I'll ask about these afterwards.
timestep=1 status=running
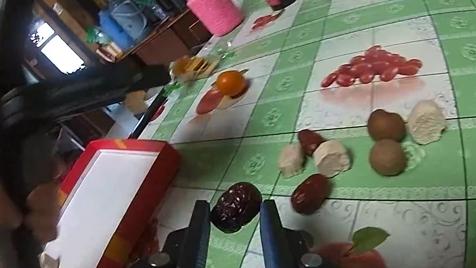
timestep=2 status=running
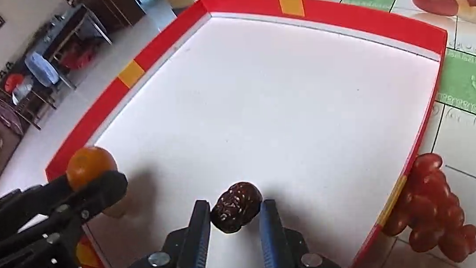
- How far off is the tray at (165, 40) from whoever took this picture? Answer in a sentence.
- The depth is 0.274m.
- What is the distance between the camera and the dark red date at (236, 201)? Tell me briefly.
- About 0.120m.
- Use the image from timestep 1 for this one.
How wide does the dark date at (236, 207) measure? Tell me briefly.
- 0.018m, roughly.
